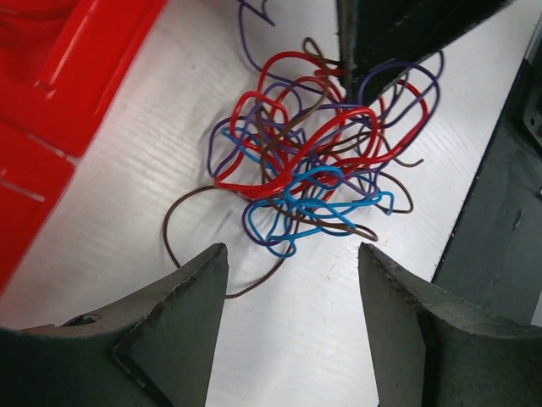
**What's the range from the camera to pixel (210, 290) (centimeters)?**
~11.8 centimeters

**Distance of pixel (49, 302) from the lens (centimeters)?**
~15.9 centimeters

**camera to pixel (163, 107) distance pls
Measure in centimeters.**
~17.9 centimeters

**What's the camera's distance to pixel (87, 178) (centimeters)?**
~16.5 centimeters

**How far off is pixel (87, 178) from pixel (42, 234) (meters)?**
~0.029 meters

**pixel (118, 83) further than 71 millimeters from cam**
yes

